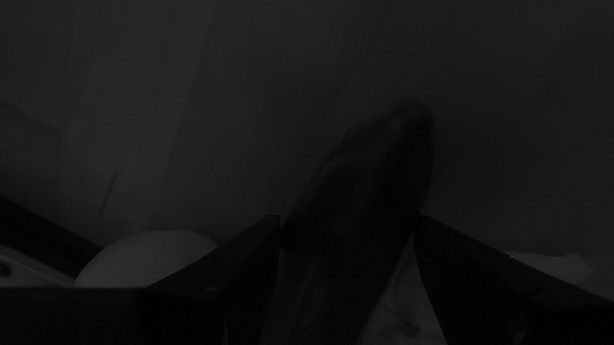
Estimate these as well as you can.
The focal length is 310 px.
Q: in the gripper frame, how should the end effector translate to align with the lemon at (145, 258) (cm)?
7.4 to the left, then 1.7 down
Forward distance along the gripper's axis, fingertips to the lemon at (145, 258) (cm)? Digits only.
0.5
